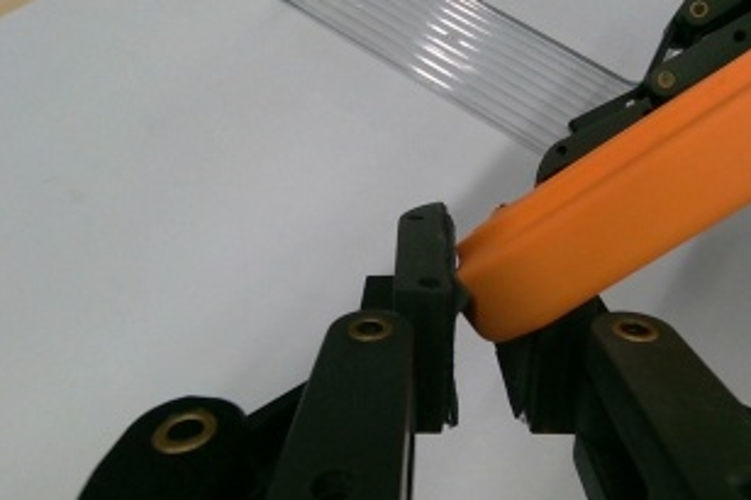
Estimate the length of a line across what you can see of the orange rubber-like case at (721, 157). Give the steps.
Actual size ≈ 1.9 cm
Edge pixels: (683, 96), (749, 201)
Apparent size = √((749 − 683)² + (201 − 96)²) = 124 px
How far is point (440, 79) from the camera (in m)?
0.338
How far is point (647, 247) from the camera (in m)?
0.081
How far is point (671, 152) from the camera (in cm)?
7.7
